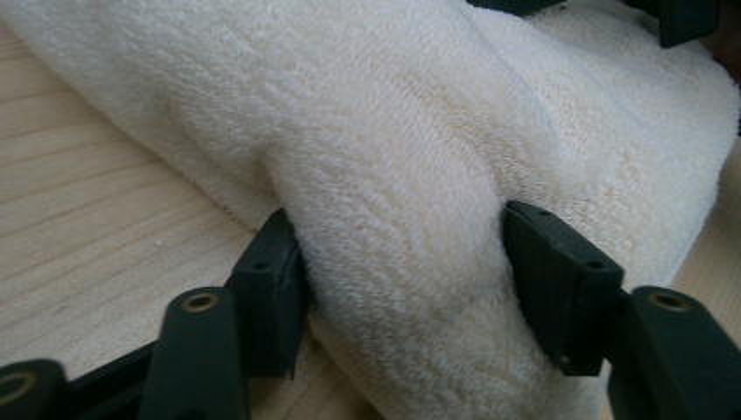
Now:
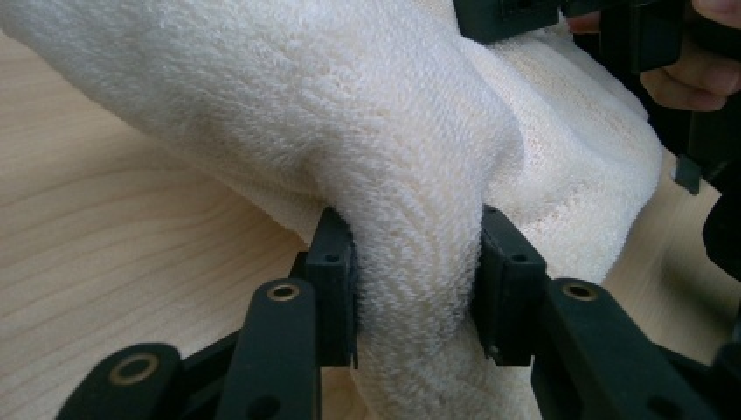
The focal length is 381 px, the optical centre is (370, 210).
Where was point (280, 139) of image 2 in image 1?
moved
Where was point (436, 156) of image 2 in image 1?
moved
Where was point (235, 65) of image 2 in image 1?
moved
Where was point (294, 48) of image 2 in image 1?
moved
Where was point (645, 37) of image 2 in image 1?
moved
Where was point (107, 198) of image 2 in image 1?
[62, 88]
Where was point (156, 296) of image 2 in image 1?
[127, 226]
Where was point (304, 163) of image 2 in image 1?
moved
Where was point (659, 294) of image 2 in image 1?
out of view
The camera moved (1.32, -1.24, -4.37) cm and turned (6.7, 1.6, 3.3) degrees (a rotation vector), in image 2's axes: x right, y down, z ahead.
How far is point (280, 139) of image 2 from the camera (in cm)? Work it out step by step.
In image 1: it moved, so can't triangulate
Depth by eye ≈ 8.2 cm
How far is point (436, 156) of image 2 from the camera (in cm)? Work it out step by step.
In image 1: it moved, so can't triangulate
Depth by eye ≈ 8.4 cm
